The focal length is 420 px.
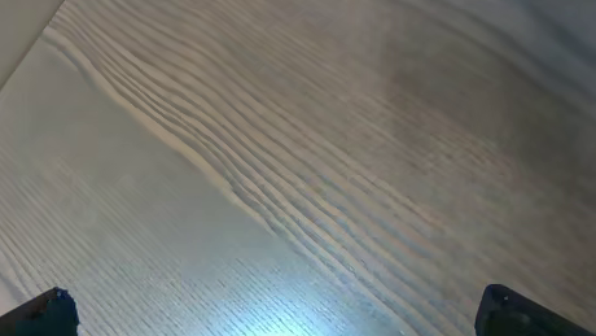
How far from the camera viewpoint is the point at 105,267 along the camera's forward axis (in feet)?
1.132

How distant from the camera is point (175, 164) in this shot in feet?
1.134

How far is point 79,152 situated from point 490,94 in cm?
34.0

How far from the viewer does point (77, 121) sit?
0.371 metres

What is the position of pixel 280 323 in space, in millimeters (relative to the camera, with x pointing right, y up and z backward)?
(-13, -115, -311)

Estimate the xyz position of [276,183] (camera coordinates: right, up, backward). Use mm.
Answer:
(-17, -12, -327)

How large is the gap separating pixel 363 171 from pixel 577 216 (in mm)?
140

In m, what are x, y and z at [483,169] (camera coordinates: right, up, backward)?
(0.128, -0.001, -0.300)

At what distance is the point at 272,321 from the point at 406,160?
0.153 m

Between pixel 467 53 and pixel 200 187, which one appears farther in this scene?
pixel 200 187

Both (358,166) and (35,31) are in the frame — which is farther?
(35,31)

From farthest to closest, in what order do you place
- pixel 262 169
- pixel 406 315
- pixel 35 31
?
pixel 35 31 > pixel 262 169 > pixel 406 315

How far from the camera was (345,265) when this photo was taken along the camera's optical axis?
309mm

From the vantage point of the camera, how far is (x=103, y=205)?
1.161ft

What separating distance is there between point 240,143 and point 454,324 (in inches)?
7.92

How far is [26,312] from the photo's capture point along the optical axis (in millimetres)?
75

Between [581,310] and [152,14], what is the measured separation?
397mm

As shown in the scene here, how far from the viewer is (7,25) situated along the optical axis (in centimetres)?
37.2

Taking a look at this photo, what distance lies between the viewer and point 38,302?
79mm

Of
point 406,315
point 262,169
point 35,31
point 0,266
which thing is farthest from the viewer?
point 35,31

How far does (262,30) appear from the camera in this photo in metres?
0.347

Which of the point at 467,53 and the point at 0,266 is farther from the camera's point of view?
the point at 0,266

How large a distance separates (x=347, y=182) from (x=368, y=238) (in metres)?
0.043
